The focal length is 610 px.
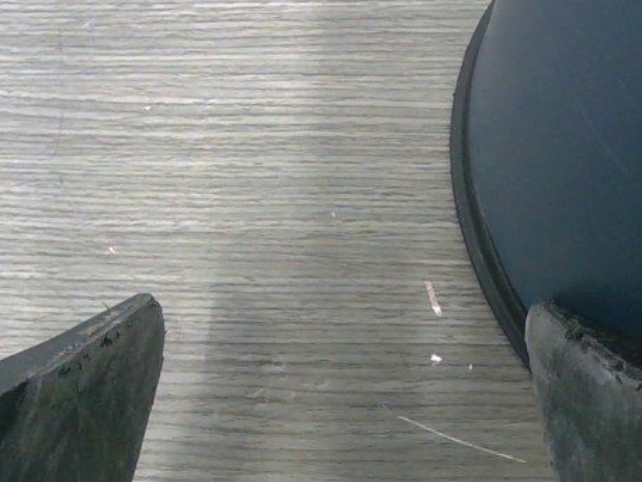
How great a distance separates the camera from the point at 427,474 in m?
0.166

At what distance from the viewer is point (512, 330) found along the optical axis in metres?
0.169

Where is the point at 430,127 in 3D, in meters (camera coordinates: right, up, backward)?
(0.036, 0.037, -0.197)

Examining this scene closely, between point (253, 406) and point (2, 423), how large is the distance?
97mm

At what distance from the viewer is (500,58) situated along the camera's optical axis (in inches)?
5.64

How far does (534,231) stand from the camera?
138 mm

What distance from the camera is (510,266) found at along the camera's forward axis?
15.9 cm

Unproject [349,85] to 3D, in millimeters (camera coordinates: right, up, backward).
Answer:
(10, 52, -203)

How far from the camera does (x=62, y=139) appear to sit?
20.4 cm

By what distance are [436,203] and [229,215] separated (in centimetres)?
6.5

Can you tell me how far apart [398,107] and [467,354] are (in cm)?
8.3

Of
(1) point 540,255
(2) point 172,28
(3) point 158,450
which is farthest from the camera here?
(2) point 172,28

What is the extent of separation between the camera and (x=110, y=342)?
11.9 cm

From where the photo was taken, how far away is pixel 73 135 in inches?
8.05

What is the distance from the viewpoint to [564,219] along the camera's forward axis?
12.3cm

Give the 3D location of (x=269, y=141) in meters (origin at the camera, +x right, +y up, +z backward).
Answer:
(-0.017, 0.033, -0.199)

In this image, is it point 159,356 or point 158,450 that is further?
point 158,450

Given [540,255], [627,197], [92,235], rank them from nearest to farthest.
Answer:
[627,197] < [540,255] < [92,235]

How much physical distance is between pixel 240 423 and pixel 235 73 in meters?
0.114

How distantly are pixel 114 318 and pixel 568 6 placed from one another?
0.351ft

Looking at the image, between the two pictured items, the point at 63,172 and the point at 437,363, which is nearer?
the point at 437,363
